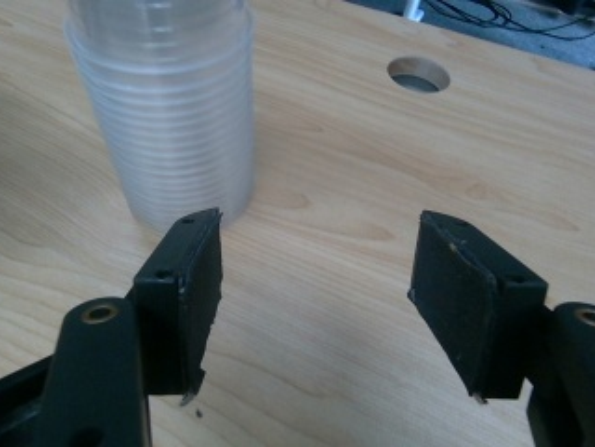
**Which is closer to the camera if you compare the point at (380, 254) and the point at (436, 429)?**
point at (436, 429)

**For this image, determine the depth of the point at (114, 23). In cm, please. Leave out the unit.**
12.9

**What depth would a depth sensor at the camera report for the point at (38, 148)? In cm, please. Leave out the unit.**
24.0

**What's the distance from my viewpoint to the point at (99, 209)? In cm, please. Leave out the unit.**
21.7

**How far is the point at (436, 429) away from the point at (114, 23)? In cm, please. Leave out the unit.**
19.4

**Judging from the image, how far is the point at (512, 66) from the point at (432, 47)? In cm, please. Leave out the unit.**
6.7

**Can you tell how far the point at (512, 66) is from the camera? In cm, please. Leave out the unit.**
34.5

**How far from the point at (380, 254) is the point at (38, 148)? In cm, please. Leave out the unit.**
21.4

